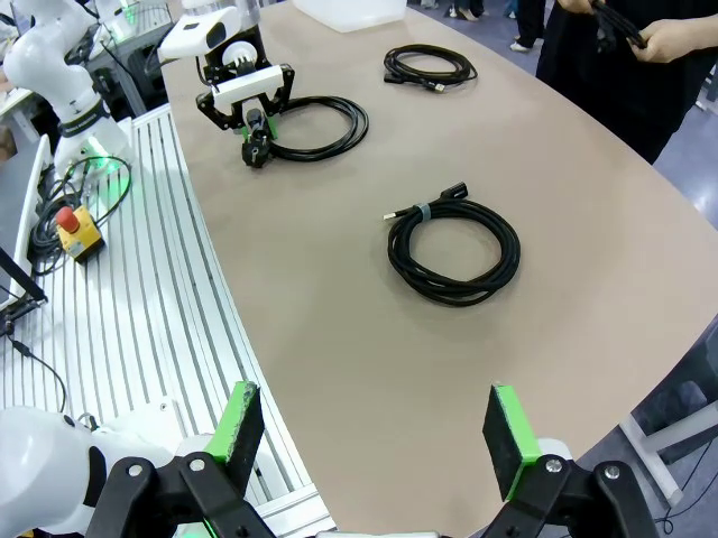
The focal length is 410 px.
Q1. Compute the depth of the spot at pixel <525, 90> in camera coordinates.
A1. 0.591 m.

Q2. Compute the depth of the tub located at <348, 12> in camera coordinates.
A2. 0.711 m.

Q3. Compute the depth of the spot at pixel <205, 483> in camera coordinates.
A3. 0.082 m.

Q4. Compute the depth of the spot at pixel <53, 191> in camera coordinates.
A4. 0.783 m.

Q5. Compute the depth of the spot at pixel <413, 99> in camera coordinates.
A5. 0.585 m.

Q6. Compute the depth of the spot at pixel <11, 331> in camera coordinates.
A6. 0.576 m.

